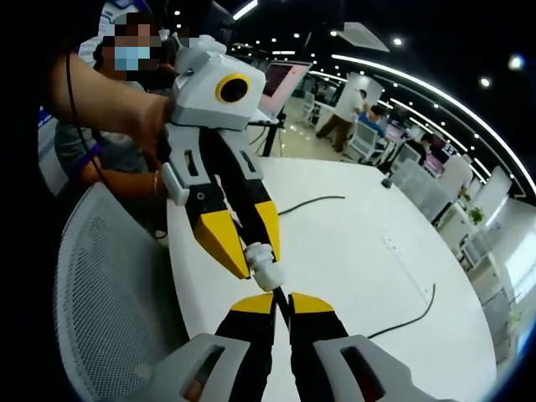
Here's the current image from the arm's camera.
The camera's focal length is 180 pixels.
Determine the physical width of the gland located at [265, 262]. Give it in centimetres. 1.5 cm.
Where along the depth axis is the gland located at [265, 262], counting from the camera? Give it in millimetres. 110 mm.
